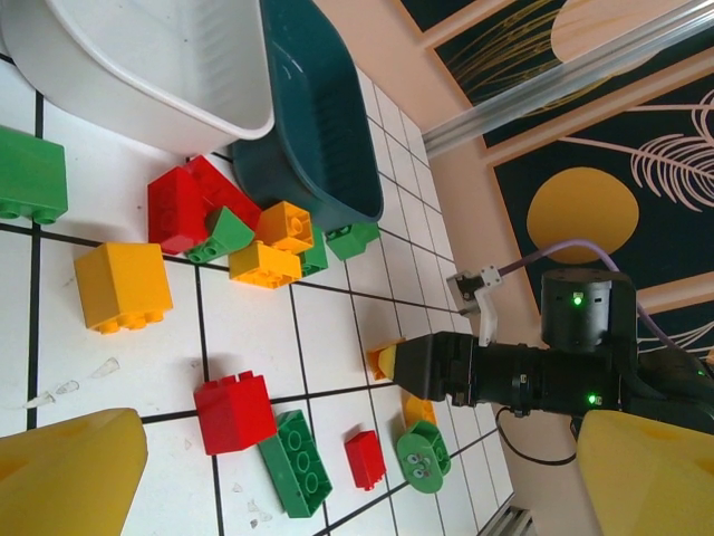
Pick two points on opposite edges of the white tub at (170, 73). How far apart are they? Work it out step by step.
True size ≈ 15.5 cm
Edge pixels: (27, 77), (268, 77)
Size in pixels = 268 − 27 = 241 px
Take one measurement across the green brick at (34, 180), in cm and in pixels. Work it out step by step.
True size ≈ 4.3 cm
Edge pixels: (34, 137), (34, 220)
Size in pixels = 220 − 137 = 83 px
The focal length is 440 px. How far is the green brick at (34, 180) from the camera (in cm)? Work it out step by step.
Depth = focal length × true size ÷ size in pixels = 440 × 4.3 ÷ 83 = 22.8 cm
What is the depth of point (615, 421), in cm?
8.3
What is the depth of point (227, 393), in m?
0.26
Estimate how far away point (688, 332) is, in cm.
67.6
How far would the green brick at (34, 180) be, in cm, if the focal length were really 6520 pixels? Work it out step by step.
Depth = focal length × true size ÷ size in pixels = 6520 × 4.3 ÷ 83 = 337.8 cm
